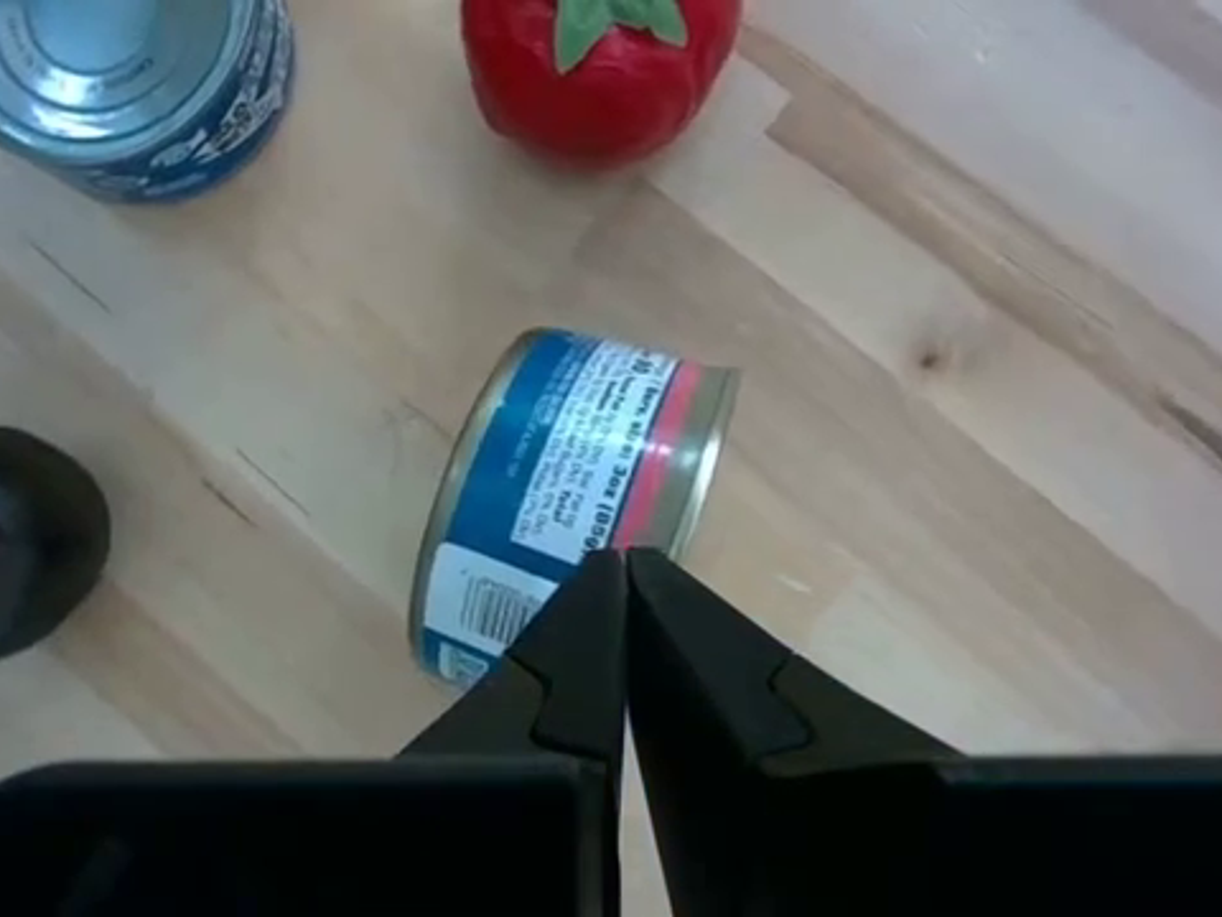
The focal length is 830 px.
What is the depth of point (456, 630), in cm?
14.7
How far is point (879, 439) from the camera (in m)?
0.22
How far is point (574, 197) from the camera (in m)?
0.23
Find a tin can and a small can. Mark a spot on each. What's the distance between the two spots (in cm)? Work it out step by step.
Tin can: at (131, 90), depth ~ 20.3 cm
Small can: at (589, 447), depth ~ 14.3 cm
Difference across the image ~ 14.2 cm
Depth difference = 20.3 - 14.3 = 6.0 cm
Total distance = sqrt(difference across the image**2 + depth difference**2) = sqrt(14.2**2 + 6.0**2) = 15.4 cm
